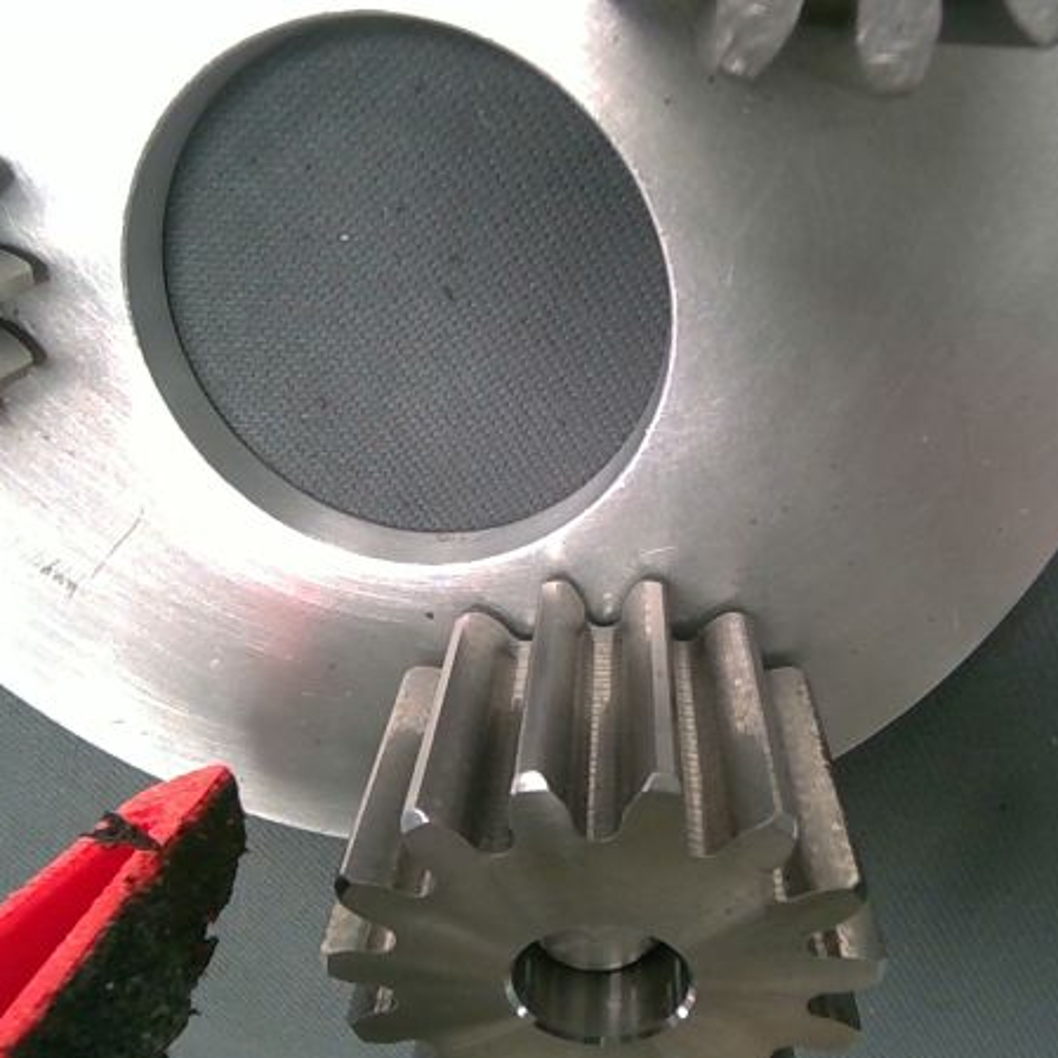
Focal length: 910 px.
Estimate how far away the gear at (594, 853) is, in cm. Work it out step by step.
Physical size ≈ 4.8 cm
Opposite edges: (367, 780), (879, 945)
Apparent size = sqrt((879 - 367)^2 + (945 - 780)^2) = 538 px
Depth = focal length * physical size / apparent size = 910 * 4.8 / 538 = 8.1 cm
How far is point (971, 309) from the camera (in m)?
0.08
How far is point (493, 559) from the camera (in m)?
0.10
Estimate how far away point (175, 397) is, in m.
0.09
